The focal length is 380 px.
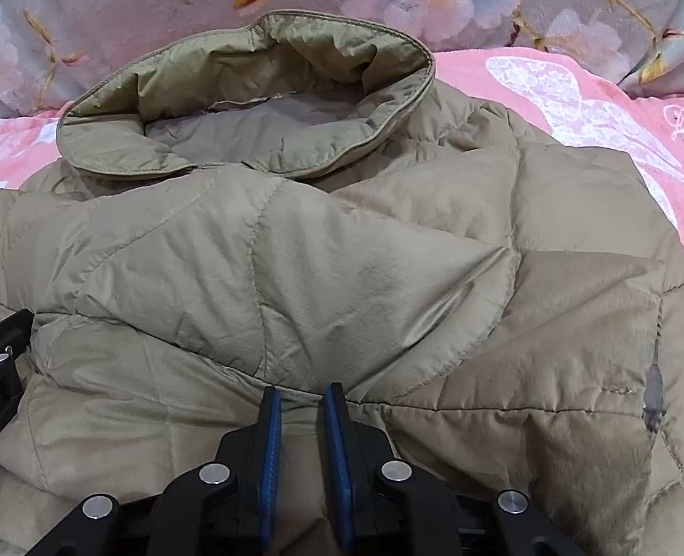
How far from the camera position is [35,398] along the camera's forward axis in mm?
96

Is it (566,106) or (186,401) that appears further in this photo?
(566,106)

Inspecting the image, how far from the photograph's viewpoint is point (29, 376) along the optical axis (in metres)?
0.107

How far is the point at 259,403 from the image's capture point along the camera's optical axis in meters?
0.112

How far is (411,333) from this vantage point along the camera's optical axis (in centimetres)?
11.1

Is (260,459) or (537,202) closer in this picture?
(260,459)

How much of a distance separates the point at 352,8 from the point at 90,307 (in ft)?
1.226

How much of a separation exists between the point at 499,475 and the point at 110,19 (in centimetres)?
50.2

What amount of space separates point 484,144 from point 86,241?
199 mm

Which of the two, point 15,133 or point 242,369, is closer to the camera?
point 242,369

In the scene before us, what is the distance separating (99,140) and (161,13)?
22.2cm

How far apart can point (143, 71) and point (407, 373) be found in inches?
10.24

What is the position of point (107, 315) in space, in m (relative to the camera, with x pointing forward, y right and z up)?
(0.116, -0.082, -0.012)

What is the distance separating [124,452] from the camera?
9.0cm

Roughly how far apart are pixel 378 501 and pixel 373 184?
128 millimetres

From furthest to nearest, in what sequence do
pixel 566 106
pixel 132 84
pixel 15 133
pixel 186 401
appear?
pixel 15 133, pixel 566 106, pixel 132 84, pixel 186 401

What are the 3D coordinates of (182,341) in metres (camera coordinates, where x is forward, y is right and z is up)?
(0.114, -0.051, -0.020)

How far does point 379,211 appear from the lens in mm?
152

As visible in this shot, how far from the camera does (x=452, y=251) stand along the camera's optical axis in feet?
0.390

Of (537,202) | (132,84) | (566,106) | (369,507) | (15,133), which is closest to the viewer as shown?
(369,507)

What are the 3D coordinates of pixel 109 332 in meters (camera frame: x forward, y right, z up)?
(0.113, -0.080, -0.018)

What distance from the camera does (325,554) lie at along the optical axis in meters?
0.078

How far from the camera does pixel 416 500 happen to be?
65 millimetres
